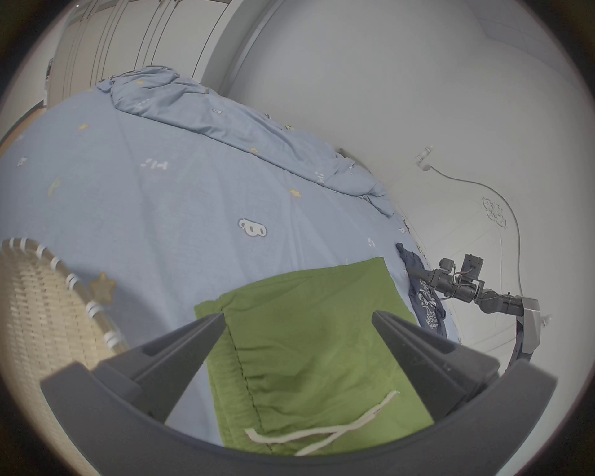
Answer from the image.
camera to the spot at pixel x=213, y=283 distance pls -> Its depth is about 183 millimeters.
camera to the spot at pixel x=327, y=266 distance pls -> Its depth is about 321 millimeters.
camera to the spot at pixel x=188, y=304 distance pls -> Its depth is about 151 millimeters.
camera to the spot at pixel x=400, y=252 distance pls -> Its depth is about 631 millimeters.
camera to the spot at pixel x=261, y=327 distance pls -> Its depth is about 165 millimeters.
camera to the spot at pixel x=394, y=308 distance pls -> Its depth is about 326 millimeters.
